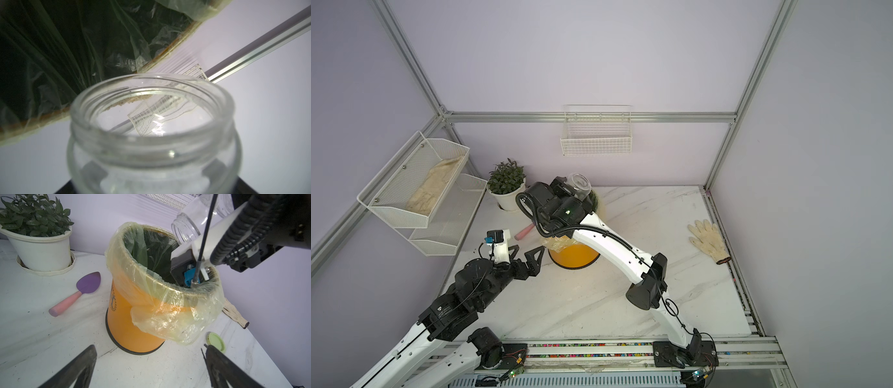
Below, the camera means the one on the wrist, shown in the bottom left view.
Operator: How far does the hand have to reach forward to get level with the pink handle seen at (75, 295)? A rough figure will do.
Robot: 25 cm from the fingertips.
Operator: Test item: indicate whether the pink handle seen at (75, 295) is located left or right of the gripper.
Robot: left
